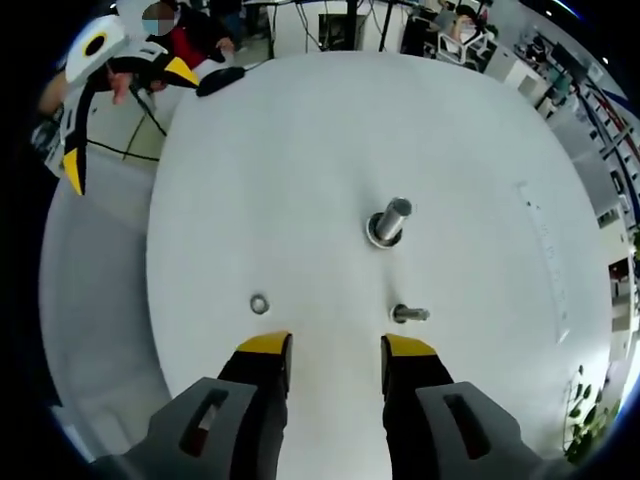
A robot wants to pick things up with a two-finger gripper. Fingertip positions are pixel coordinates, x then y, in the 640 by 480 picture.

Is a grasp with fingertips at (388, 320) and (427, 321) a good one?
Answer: Yes

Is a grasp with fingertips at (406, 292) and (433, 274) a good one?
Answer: No

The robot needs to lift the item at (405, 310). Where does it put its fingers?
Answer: [[383, 320], [432, 306]]

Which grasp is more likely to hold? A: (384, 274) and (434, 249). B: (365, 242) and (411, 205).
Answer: B

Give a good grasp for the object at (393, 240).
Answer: [[363, 197], [415, 252]]

